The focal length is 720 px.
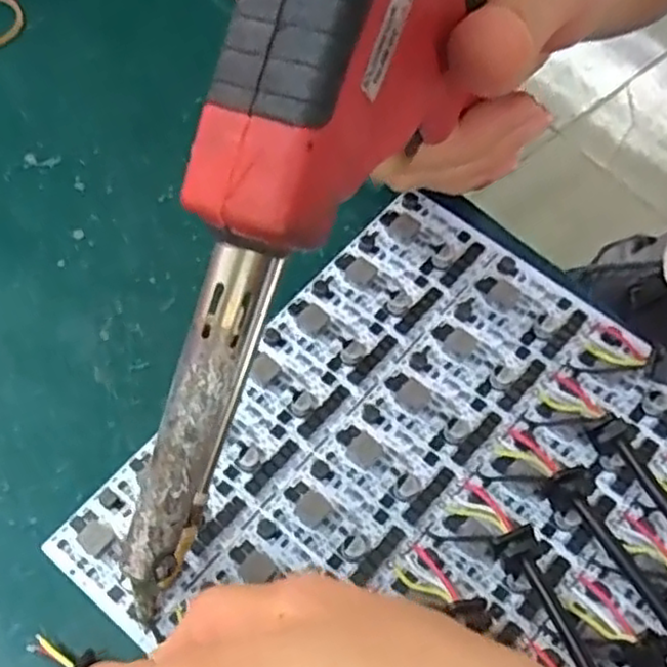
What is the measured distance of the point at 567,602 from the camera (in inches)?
8.16

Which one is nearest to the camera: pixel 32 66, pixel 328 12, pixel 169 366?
pixel 328 12

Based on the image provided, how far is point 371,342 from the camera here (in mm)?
241

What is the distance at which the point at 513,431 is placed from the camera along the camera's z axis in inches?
9.11

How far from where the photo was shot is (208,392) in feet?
0.53

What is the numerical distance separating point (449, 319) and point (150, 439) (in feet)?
0.35

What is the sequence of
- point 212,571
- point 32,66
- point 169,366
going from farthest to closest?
point 32,66
point 169,366
point 212,571

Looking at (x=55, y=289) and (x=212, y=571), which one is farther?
(x=55, y=289)

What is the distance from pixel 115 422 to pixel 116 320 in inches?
1.50

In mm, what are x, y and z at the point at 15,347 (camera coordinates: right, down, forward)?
(-106, 5, 227)

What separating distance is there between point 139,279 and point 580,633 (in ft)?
0.58

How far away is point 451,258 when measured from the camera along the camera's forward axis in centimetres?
26.1

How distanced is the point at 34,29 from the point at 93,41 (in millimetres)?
25

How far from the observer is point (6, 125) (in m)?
0.27

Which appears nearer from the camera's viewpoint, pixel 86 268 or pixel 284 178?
pixel 284 178

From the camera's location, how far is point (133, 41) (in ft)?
0.99

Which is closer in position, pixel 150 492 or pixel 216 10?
pixel 150 492

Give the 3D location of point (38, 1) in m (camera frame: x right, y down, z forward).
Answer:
(-0.125, -0.136, 0.310)

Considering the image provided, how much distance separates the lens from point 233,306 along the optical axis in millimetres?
161

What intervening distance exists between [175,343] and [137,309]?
0.72 inches

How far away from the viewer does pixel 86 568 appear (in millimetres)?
193

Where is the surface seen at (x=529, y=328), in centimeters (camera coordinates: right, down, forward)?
(6.2, 0.1, 25.1)

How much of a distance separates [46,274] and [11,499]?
0.08 meters
